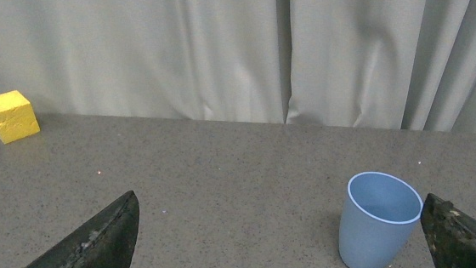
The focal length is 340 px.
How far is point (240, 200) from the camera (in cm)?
49.2
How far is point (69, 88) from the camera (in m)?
0.635
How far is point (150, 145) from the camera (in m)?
0.598
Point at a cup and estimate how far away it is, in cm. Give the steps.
Location: (379, 224)
Endpoints: (340, 217), (411, 231)
Size in pixels = sqrt((411 - 340)^2 + (231 - 217)^2) = 72 px
True size ≈ 7.3 cm
Depth = focal length * true size / size in pixels = 340 * 7.3 / 72 = 34.5 cm
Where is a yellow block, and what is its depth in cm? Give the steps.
Location: (10, 115)
Endpoints: (1, 93), (19, 138)
Size in pixels = sqrt((19 - 1)^2 + (138 - 93)^2) = 48 px
True size ≈ 8.2 cm
Depth = focal length * true size / size in pixels = 340 * 8.2 / 48 = 58.1 cm
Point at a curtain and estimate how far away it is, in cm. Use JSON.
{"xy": [188, 27], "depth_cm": 56.7}
